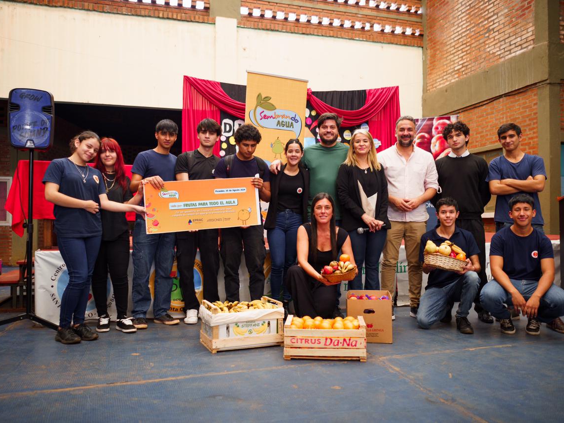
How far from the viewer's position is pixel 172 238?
412 cm

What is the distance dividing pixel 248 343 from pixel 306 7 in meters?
8.25

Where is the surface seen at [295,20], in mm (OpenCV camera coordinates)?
(291, -4130, 9372)

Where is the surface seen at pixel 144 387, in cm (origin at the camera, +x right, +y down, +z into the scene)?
(-81, 103, 256)

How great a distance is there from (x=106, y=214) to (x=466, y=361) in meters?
3.08

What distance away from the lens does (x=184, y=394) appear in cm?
245

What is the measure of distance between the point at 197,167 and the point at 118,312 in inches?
60.1

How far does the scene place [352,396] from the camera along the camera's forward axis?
2.40 metres

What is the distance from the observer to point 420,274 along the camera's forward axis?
4.37 metres

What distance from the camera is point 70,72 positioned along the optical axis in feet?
27.2

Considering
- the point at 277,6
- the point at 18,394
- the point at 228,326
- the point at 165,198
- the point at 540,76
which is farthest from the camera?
the point at 277,6

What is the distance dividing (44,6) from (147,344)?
24.9ft

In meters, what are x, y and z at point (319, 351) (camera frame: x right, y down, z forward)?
(0.26, 0.99, 3.04)

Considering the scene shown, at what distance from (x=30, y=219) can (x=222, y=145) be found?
4.40m

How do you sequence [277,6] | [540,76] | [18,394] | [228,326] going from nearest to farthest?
1. [18,394]
2. [228,326]
3. [540,76]
4. [277,6]

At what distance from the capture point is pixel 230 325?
3.30m

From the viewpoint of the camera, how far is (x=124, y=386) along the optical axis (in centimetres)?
257

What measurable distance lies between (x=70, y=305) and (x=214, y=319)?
3.99 ft

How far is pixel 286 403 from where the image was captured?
7.56 ft

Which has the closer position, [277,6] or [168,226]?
[168,226]

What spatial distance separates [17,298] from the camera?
5.16 m

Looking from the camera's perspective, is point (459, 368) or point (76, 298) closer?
point (459, 368)

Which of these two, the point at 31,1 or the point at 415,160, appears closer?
the point at 415,160
